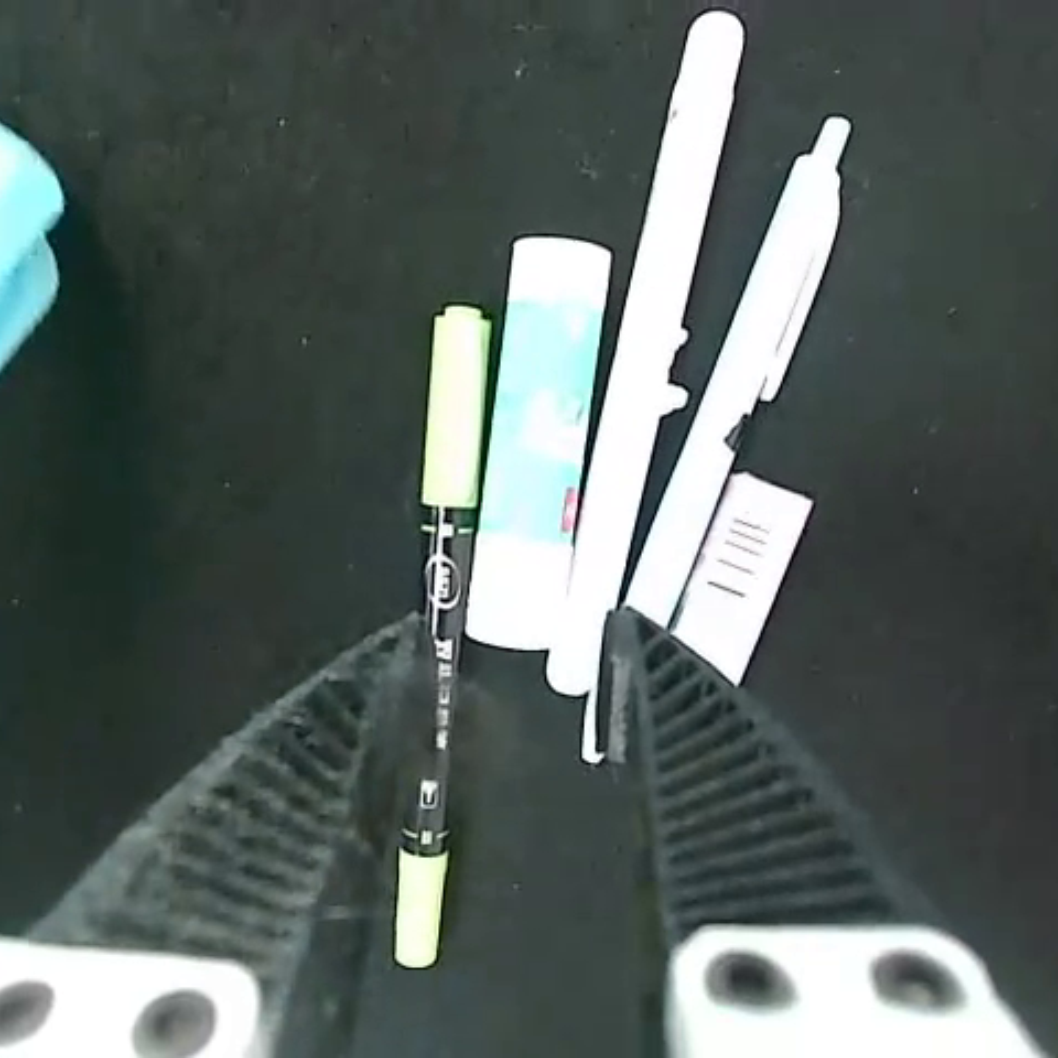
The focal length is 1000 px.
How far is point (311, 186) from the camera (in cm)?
20.8
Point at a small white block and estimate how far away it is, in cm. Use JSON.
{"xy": [743, 563], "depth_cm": 21.9}
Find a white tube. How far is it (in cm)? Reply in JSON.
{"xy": [534, 441], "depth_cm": 19.9}
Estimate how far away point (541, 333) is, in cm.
19.7
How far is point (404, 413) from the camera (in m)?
0.213
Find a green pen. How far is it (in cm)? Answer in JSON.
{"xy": [439, 598], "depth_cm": 20.7}
